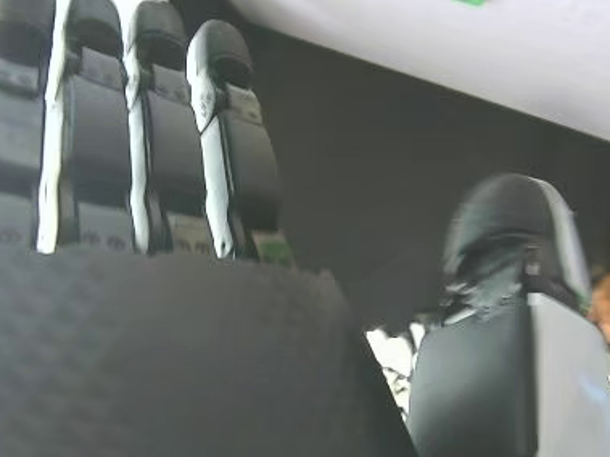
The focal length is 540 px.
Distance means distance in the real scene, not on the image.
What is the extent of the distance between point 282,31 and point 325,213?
11.72 inches

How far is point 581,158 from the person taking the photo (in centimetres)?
85.8

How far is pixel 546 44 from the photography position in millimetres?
513

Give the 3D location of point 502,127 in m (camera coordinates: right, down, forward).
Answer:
(0.296, -0.151, 0.826)

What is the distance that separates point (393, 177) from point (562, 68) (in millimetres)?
340

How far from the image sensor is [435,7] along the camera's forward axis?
520mm

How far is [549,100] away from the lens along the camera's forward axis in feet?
2.276

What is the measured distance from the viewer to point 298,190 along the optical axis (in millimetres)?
906

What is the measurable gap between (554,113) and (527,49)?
23.0 centimetres

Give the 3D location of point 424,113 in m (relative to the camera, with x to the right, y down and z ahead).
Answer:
(0.183, -0.177, 0.843)

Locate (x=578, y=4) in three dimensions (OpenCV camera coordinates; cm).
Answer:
(20.4, -16.7, 41.0)

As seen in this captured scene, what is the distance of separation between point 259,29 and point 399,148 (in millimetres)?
302

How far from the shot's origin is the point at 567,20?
44.6 centimetres

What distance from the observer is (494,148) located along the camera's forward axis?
2.735 ft

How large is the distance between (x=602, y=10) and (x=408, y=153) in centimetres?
45.7

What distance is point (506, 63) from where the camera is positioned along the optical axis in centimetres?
60.8

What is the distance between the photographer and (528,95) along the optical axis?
2.290ft
